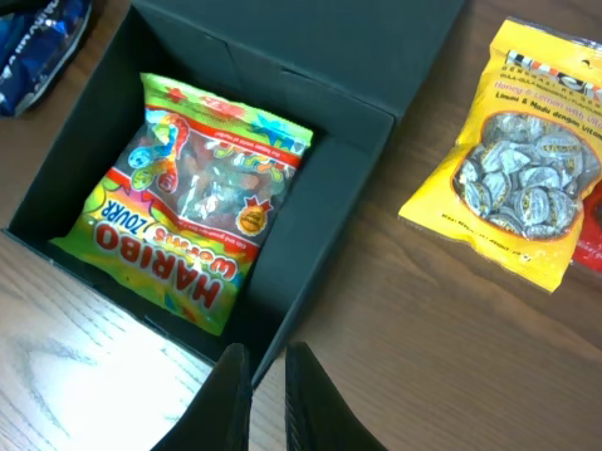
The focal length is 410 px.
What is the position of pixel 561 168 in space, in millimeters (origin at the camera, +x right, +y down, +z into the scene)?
(167, -37, 279)

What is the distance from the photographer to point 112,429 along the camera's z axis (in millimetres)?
312

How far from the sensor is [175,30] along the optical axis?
0.889 feet

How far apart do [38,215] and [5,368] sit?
0.513 feet

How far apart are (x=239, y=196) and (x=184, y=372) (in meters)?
0.145

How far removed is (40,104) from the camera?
0.350 metres

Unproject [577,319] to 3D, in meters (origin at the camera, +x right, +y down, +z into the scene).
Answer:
(0.189, 0.065, 0.298)

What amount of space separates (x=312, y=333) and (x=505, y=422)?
5.65 inches

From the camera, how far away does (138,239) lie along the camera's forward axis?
296mm

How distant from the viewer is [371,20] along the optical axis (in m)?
0.280

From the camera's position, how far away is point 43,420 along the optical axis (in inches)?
12.48

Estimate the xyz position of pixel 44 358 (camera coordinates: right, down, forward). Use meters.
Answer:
(-0.216, 0.113, 0.323)

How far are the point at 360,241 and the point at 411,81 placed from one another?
11.9 centimetres

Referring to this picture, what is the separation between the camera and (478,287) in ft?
1.000

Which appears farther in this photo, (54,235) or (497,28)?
(497,28)

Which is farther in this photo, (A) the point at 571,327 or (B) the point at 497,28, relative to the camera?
(B) the point at 497,28

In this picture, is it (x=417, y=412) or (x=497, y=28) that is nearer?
(x=417, y=412)

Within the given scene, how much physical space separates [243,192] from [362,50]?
0.415 feet

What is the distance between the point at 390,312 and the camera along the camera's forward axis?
1.008 ft

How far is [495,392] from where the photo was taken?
0.296 metres

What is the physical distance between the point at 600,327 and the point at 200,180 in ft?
0.976
